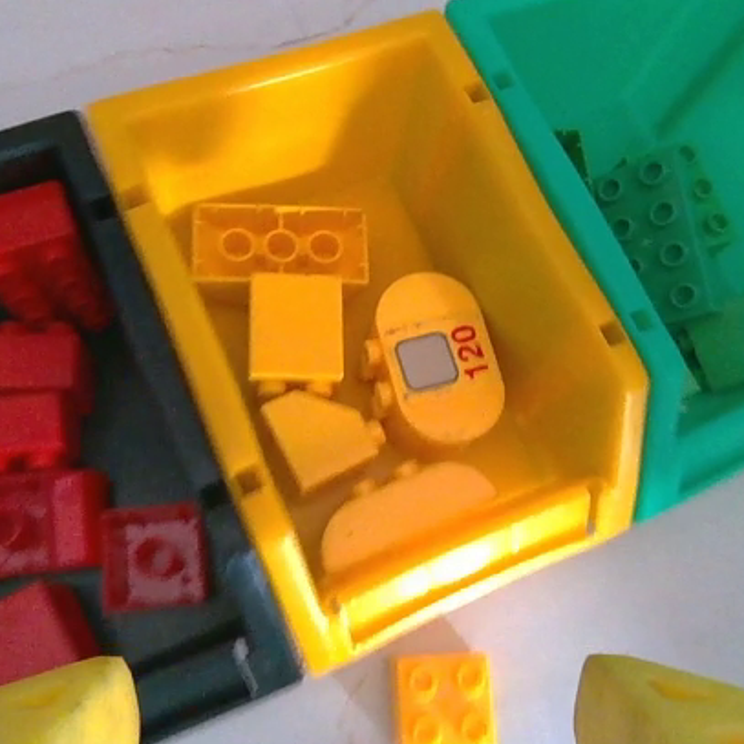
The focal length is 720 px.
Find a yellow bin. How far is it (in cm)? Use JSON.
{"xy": [377, 121], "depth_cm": 26.0}
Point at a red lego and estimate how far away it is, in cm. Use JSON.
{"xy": [28, 633], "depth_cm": 21.5}
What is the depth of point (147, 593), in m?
0.231
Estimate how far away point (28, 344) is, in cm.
23.6
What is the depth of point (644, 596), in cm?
27.2
